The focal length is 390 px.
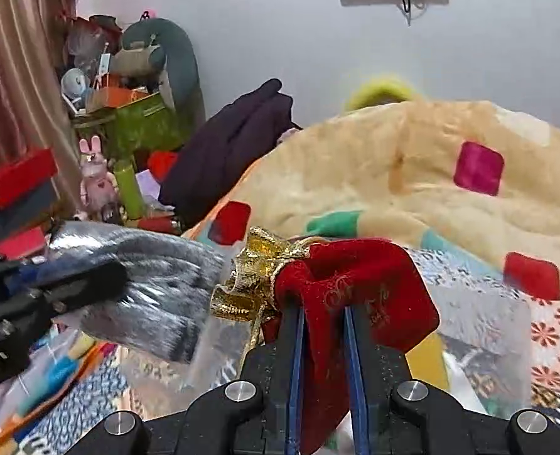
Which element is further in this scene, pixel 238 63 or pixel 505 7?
pixel 238 63

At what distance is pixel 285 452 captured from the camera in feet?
0.219

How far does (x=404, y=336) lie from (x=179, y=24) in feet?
6.343

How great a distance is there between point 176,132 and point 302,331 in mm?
1807

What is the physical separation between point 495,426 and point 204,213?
34.20 inches

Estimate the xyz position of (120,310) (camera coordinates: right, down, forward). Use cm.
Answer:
(-8.2, 4.2, 18.3)

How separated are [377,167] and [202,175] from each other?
409mm

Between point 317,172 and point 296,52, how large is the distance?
0.988 m

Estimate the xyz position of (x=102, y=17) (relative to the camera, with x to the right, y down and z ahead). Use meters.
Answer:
(-0.956, -1.082, 1.666)

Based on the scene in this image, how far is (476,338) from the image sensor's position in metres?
0.349

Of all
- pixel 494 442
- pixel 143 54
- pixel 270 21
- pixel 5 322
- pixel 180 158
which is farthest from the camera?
pixel 143 54

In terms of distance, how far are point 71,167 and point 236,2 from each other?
3.570 feet

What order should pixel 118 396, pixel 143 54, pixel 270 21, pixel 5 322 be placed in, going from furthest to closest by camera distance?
1. pixel 143 54
2. pixel 270 21
3. pixel 118 396
4. pixel 5 322

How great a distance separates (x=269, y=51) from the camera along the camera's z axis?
155.9cm

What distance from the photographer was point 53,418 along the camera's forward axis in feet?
0.917

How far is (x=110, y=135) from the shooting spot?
5.146 feet

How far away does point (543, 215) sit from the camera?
0.532 m

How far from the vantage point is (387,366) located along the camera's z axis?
0.289 feet

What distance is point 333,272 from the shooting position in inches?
5.11

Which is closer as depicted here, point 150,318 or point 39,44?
point 150,318

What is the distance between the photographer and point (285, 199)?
724 mm

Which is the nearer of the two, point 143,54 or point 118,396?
point 118,396

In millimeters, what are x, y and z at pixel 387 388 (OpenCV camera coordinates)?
(24, 37, 80)
